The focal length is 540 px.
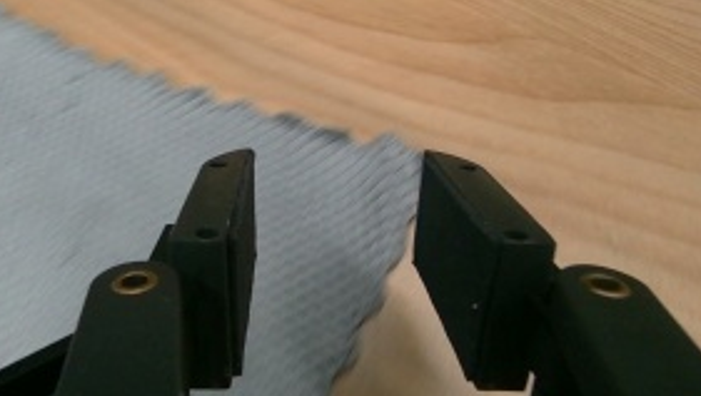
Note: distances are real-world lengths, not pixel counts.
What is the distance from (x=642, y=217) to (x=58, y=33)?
0.566ft

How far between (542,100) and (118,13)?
5.18 inches

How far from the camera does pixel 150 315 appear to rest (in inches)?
2.44

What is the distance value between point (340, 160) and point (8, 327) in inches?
3.45

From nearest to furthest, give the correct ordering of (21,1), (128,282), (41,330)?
(128,282), (41,330), (21,1)

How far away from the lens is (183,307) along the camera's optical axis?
0.066 metres

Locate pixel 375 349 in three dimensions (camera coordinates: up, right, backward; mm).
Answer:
(-32, 5, -117)

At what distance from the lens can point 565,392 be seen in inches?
2.71

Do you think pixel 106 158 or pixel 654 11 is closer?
pixel 106 158

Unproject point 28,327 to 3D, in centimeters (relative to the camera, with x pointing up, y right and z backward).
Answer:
(-2.9, -7.2, -11.5)

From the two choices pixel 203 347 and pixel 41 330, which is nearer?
pixel 203 347

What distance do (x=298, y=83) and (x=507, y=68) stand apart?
2.37 inches

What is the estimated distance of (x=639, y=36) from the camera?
0.549ft

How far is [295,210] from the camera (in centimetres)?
13.3

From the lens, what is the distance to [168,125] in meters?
0.144

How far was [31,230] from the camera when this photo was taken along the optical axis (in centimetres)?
12.7

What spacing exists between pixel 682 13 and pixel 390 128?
0.101 m

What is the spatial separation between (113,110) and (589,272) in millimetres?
126

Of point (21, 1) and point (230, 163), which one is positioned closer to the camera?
point (230, 163)

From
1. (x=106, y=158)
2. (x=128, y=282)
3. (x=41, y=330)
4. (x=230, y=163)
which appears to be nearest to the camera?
(x=128, y=282)

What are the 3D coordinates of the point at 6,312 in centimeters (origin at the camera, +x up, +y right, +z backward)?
(-2.6, -7.9, -11.6)

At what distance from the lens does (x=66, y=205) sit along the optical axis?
131 millimetres

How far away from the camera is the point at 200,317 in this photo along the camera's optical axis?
2.91 inches
